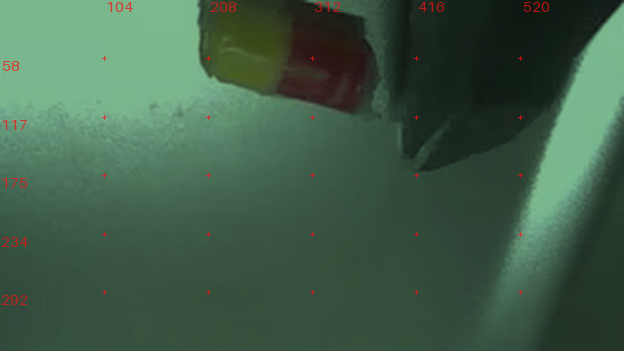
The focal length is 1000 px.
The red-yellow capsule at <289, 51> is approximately 0.01 m in width.
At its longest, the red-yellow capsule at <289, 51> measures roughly 0.02 m.
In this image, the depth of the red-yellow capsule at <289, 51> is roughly 0.10 m.
